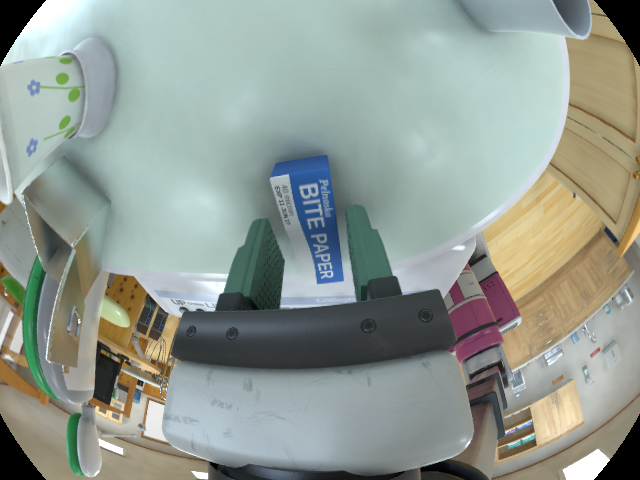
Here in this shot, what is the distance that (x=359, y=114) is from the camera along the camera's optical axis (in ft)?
0.322

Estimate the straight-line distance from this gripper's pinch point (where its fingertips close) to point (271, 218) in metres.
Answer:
0.032

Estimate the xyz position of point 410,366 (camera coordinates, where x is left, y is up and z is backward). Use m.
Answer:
(-0.024, -0.033, -0.048)

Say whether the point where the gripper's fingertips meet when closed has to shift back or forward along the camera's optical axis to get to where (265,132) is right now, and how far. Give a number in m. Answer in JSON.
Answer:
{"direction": "back", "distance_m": 0.028}

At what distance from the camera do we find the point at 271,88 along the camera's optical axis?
88 millimetres

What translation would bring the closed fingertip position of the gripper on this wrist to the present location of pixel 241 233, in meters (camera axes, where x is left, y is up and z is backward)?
(0.051, 0.002, -0.019)

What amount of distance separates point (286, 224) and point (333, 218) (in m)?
0.027

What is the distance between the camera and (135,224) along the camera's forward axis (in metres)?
0.140

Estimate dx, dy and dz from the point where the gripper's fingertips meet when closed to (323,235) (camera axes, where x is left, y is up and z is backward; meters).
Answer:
(-0.007, 0.000, 0.002)

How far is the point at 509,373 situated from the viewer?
19.39 inches

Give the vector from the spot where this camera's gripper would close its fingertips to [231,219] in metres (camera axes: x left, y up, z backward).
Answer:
(0.056, 0.012, -0.010)

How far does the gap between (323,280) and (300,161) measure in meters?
0.087

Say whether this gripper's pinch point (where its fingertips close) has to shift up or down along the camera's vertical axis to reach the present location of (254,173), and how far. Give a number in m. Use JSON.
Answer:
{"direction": "up", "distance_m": 0.036}

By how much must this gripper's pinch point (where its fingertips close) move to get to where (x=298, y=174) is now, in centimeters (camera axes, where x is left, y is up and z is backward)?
(0.5, 2.9, 2.9)

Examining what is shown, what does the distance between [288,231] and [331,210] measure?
2.8 centimetres

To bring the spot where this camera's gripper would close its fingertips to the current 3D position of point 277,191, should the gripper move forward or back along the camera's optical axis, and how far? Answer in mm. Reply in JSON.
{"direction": "back", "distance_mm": 23}

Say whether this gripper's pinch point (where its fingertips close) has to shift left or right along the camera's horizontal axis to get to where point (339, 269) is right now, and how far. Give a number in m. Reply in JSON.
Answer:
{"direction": "right", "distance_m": 0.018}

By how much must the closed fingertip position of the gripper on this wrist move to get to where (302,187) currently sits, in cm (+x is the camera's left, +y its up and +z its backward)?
(0.4, 2.4, 2.4)

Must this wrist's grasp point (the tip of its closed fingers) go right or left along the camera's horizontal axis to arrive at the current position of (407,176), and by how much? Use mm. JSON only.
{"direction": "right", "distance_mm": 58}

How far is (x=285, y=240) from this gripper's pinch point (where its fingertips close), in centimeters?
3.2
